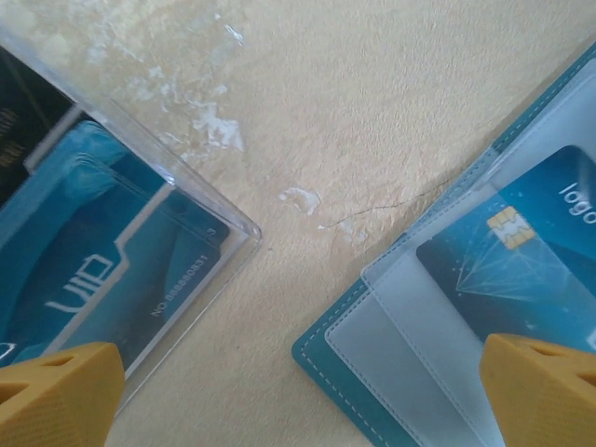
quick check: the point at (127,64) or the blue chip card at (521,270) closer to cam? Out of the point at (127,64) and the blue chip card at (521,270), closest to the camera is the blue chip card at (521,270).
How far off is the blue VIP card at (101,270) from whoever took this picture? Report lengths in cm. Measured from the camera, the blue VIP card at (101,270) is 10.9cm away.
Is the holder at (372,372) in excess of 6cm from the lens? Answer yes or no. Yes.
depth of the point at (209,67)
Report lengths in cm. In this image, the depth of the point at (209,67) is roughly 15.3cm.
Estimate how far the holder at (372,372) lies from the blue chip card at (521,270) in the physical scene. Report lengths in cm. In the real scene, the blue chip card at (521,270) and the holder at (372,372) are separated by 5.9cm, point to point.
